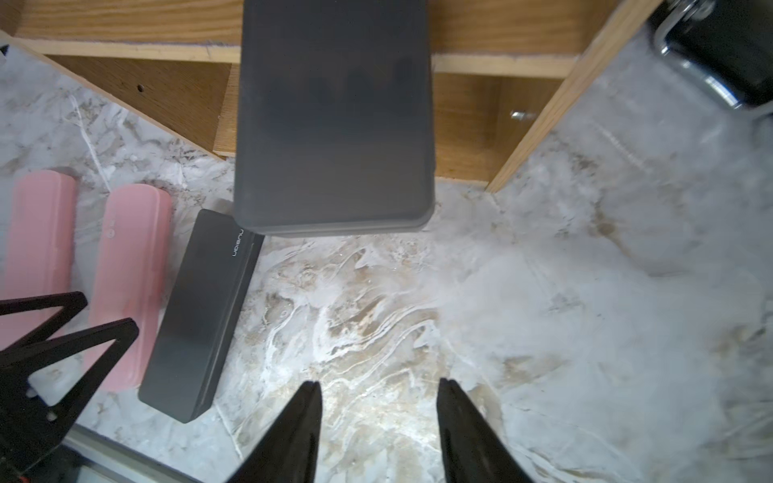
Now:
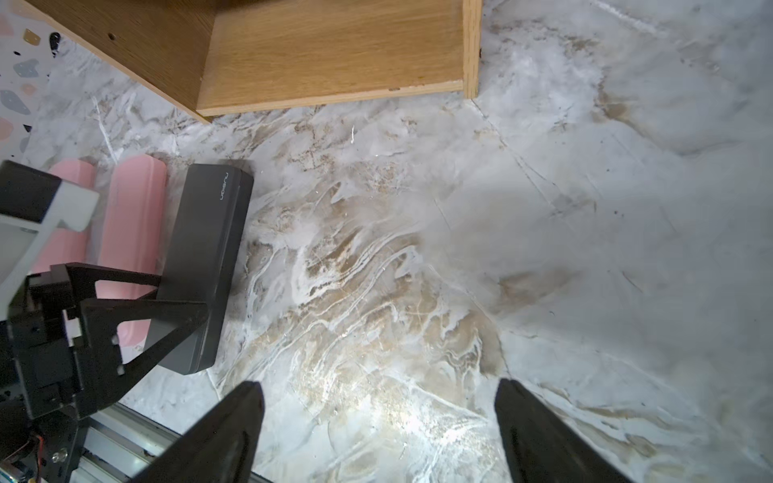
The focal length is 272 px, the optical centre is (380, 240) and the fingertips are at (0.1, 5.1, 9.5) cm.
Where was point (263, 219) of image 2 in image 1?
[284, 273]
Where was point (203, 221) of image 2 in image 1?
[215, 269]
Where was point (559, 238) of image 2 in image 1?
[554, 330]
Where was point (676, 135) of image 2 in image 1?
[649, 258]
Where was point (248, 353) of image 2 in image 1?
[267, 403]
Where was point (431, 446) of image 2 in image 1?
out of view
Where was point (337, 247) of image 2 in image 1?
[360, 311]
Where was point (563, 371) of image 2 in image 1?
[548, 439]
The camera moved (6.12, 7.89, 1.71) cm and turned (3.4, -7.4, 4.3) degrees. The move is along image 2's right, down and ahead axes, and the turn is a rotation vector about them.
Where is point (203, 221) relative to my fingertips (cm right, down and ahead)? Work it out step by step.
Same point in image 1: (215, 269)
Lens distortion: small
Corrected for the turn = (215, 269) rotated by (-3.4, 7.4, -4.3) degrees = (262, 293)
Shift in y = 293 - 221 = 72 px
Pixels from centre = 293 - 240 = 53 px
Depth = (focal length × move down - pixels from centre × move ahead) / shift = (272 × 7.89 - 53 × 1.71) / 72 = (2146.08 - 90.63) / 72 = 2055.45 / 72 = 28.5 cm
Right of the camera ≈ -18.7 cm
Down from the camera ≈ -1.9 cm
From the fingertips = (right, down, depth) - fingertips = (-18.7, -1.9, 28.5) - (0.1, 5.1, 9.5) = (-18.8, -7.0, 19.0) cm
Between the fingers? no
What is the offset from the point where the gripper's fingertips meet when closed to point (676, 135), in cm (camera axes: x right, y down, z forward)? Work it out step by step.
Same point in image 1: (649, 258)
Lens distortion: small
Corrected for the turn = (649, 258) rotated by (-3.4, 7.4, -4.3) degrees = (732, 253)
Shift in y = 253 - 135 = 118 px
Pixels from centre = 253 - 240 = 13 px
Depth = (focal length × move down - pixels from centre × move ahead) / shift = (272 × 7.89 - 13 × 1.71) / 118 = (2146.08 - 22.23) / 118 = 2123.85 / 118 = 18.0 cm
Right of the camera ≈ 19.7 cm
Down from the camera ≈ -6.6 cm
From the fingertips = (right, down, depth) - fingertips = (19.7, -6.6, 18.0) - (0.1, 5.1, 9.5) = (19.6, -11.7, 8.5) cm
Between the fingers? no
